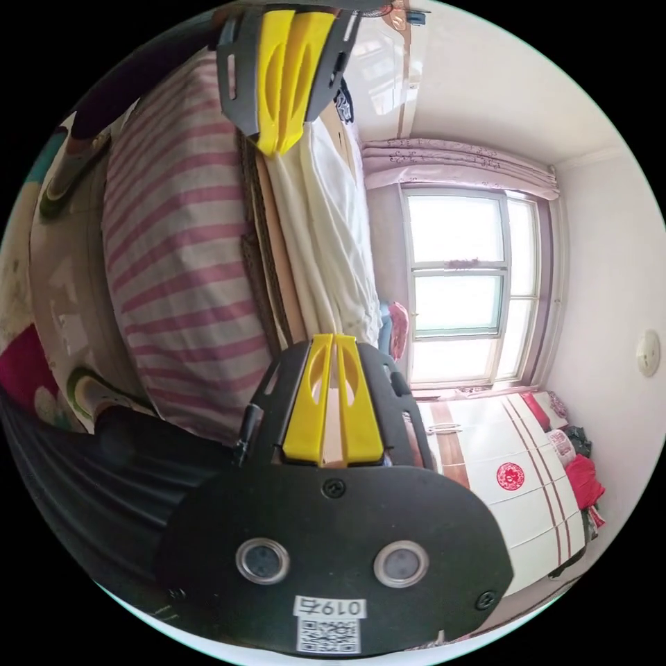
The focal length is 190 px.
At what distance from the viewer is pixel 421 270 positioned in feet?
8.688

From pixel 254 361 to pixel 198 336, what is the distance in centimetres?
8.9

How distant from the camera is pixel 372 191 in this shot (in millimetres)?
2102

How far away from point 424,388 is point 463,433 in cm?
119.5

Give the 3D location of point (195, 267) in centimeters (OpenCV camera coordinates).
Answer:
(-16.5, -8.7, 18.8)

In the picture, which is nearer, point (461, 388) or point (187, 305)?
point (187, 305)

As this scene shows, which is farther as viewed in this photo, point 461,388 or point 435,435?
point 461,388

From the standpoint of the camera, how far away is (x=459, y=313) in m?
2.824

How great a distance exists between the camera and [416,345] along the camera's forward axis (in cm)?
311.9

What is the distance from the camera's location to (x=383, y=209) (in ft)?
7.184

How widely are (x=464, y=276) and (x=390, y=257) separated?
1284mm

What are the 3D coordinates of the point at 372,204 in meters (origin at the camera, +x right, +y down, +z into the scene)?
(0.501, -1.779, 2.177)

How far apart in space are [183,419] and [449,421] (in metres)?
3.035

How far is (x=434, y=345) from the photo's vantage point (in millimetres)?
3076

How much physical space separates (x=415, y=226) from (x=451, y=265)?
0.786 metres

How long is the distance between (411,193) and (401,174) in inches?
18.35

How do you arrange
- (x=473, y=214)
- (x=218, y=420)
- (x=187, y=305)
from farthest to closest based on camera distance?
(x=473, y=214) → (x=218, y=420) → (x=187, y=305)

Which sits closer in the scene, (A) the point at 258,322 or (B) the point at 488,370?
(A) the point at 258,322

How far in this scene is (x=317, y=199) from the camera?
0.204 m

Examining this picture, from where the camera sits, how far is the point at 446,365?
318.9 centimetres

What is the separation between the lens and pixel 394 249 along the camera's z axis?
2.390 m

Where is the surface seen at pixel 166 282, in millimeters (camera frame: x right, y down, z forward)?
(-212, -74, 186)

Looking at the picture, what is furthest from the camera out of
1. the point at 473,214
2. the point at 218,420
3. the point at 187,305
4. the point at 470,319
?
the point at 470,319
